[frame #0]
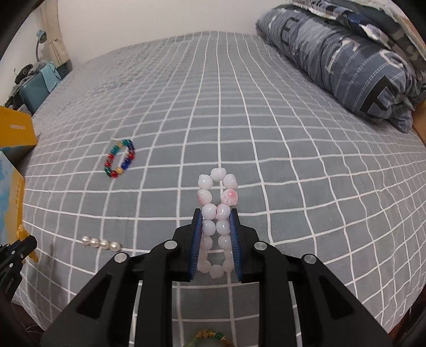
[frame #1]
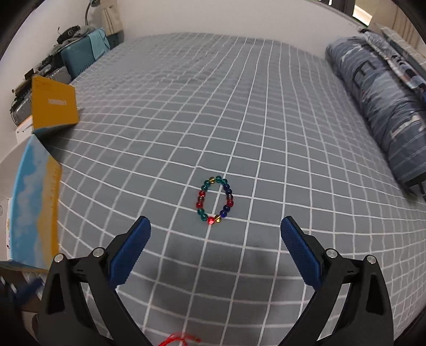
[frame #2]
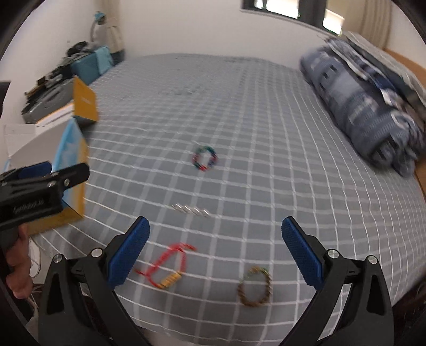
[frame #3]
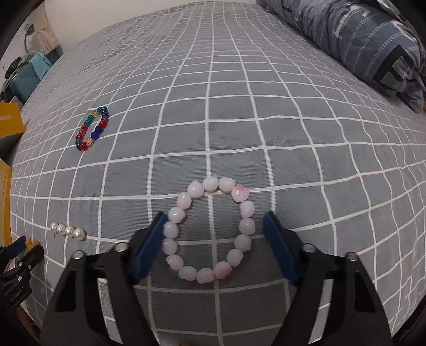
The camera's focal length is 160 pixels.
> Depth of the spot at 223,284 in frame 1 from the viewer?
approx. 0.167 metres
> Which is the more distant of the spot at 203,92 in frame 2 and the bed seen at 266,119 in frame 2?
the spot at 203,92 in frame 2
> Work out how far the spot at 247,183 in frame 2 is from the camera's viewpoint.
approx. 0.327 metres
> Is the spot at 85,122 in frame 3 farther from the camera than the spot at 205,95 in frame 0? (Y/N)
N
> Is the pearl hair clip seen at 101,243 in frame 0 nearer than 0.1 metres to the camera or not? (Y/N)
N
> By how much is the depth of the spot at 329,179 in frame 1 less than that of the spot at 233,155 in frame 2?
0.118 metres
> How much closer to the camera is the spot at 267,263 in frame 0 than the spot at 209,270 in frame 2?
0.155 metres
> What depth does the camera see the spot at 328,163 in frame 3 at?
approx. 0.126 metres
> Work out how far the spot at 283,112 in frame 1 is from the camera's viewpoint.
approx. 0.384 metres
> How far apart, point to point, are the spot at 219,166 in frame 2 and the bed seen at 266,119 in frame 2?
approx. 0.280 metres
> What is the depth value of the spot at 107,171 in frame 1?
approx. 0.248 metres
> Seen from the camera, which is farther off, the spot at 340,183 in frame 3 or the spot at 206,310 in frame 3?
the spot at 340,183 in frame 3
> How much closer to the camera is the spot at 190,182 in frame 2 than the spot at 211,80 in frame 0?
0.083 metres
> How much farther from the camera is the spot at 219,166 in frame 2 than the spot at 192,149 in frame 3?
0.213 metres
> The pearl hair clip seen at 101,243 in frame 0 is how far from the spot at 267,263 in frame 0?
approx. 0.177 metres
